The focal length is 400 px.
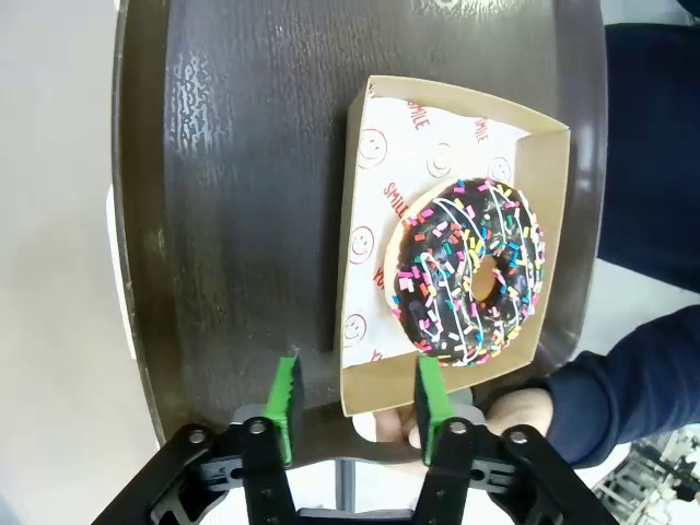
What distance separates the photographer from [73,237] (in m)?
0.296

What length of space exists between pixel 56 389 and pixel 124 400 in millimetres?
78

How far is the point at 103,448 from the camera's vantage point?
0.354 m

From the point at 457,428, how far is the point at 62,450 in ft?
1.475

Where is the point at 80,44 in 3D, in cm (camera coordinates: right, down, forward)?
(-23.8, -20.0, 24.7)

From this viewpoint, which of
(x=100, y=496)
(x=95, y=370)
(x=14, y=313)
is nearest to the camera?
(x=14, y=313)

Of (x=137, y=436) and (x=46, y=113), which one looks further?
(x=137, y=436)

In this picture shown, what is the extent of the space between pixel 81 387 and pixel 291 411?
0.337m

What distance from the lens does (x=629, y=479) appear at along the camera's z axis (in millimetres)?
3892

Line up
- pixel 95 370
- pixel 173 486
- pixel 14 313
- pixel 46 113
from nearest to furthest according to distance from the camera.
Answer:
pixel 173 486, pixel 46 113, pixel 14 313, pixel 95 370

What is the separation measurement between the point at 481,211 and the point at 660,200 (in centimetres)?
34.5

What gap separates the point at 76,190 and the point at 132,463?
307mm

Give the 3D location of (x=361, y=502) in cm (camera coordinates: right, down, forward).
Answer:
(0.8, 16.5, 25.0)

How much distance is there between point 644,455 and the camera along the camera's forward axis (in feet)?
12.982

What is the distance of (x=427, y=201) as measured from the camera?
0.183 m

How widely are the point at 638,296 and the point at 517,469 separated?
135.71 inches

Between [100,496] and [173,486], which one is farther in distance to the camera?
[100,496]

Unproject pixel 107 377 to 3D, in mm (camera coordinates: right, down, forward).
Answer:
(-247, 108, 340)

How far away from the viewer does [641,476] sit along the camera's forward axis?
3.767 meters

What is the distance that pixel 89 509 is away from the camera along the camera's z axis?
0.358 metres

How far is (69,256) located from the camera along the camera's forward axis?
29.7cm

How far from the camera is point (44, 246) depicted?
11.15 inches

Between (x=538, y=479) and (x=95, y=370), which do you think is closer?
(x=538, y=479)
